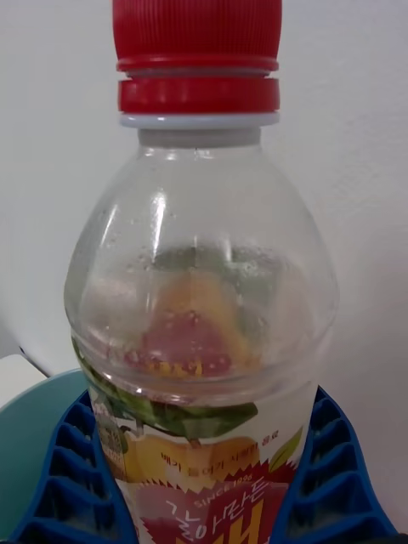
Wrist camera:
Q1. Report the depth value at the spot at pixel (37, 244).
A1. 0.413 m

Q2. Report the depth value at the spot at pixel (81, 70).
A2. 0.234 m

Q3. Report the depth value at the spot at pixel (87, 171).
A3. 0.283 m

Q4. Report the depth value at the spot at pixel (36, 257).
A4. 0.431 m

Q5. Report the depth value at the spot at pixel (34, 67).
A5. 0.267 m

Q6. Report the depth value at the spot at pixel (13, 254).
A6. 0.477 m

